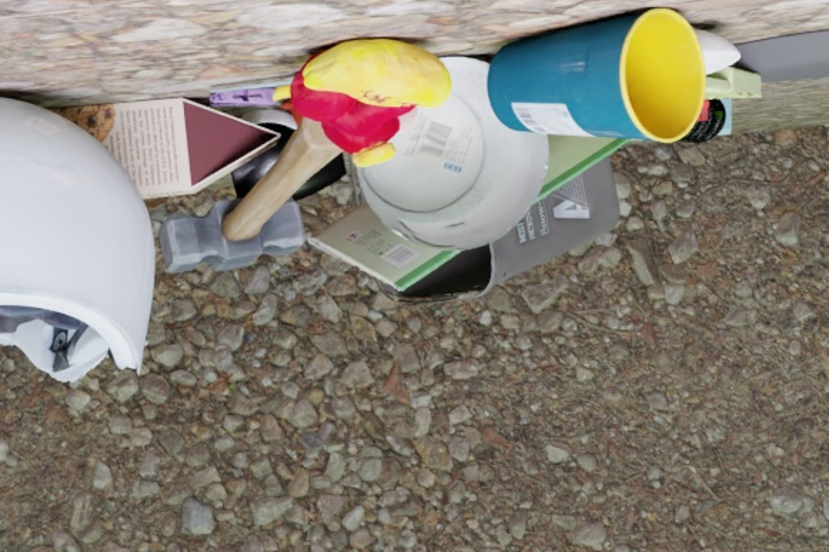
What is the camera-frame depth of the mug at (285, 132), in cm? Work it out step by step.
Opposite edges: (231, 173), (346, 173)
Actual span across the view ≈ 10.4 cm
Span in pixels = 346 - 231 = 115 px
Focal length ≈ 1310 px
Depth = focal length * actual span / span in pixels = 1310 * 10.4 / 115 = 118.5 cm
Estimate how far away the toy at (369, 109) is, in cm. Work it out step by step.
Opposite edges: (424, 48), (334, 144)
Actual span across the view ≈ 8.1 cm
Span in pixels = sqrt((424 - 334)^2 + (144 - 48)^2) = 132 px
Depth = focal length * actual span / span in pixels = 1310 * 8.1 / 132 = 80.4 cm
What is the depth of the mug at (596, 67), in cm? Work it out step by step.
Opposite edges: (487, 75), (706, 75)
Actual span across the view ≈ 13.3 cm
Span in pixels = 706 - 487 = 219 px
Depth = focal length * actual span / span in pixels = 1310 * 13.3 / 219 = 79.6 cm
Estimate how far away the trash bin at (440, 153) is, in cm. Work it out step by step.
Opposite edges: (489, 65), (372, 210)
Actual span across the view ≈ 13.8 cm
Span in pixels = sqrt((489 - 372)^2 + (210 - 65)^2) = 186 px
Depth = focal length * actual span / span in pixels = 1310 * 13.8 / 186 = 97.2 cm
